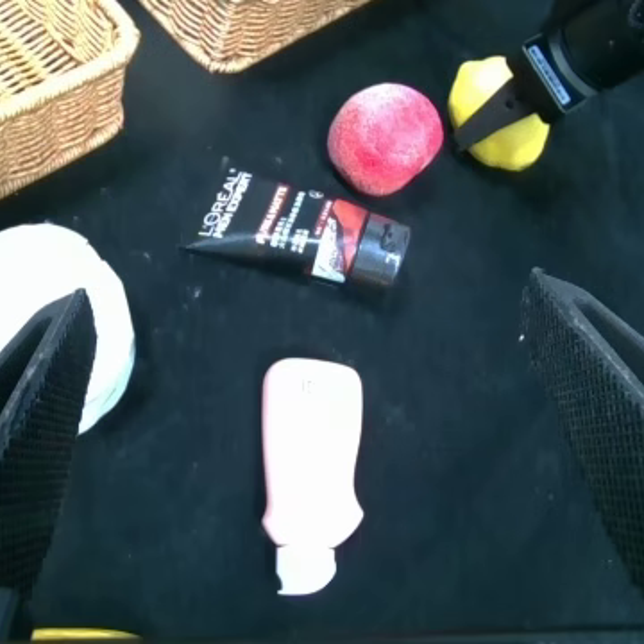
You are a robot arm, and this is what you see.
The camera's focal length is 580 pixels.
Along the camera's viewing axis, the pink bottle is 29.1 cm out.
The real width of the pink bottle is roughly 4.6 cm.
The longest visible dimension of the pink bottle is 11.3 cm.
